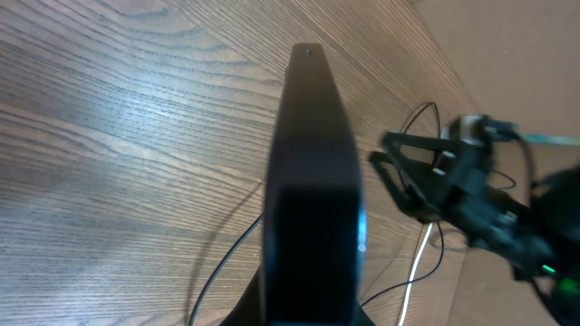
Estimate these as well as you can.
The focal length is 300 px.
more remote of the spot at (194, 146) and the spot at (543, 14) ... spot at (543, 14)
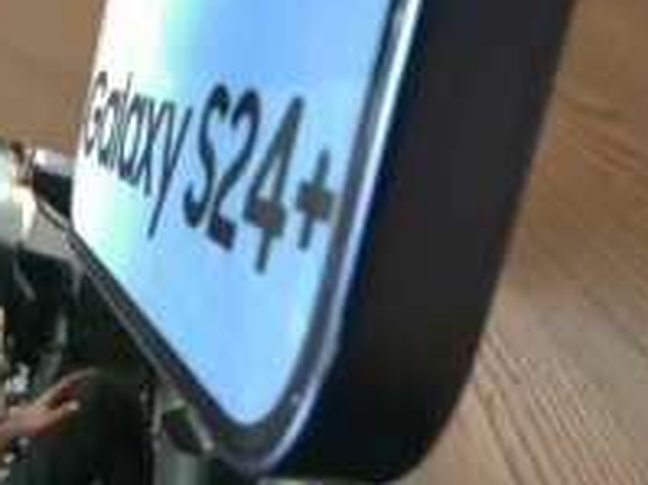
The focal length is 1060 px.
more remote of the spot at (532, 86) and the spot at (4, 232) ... spot at (4, 232)
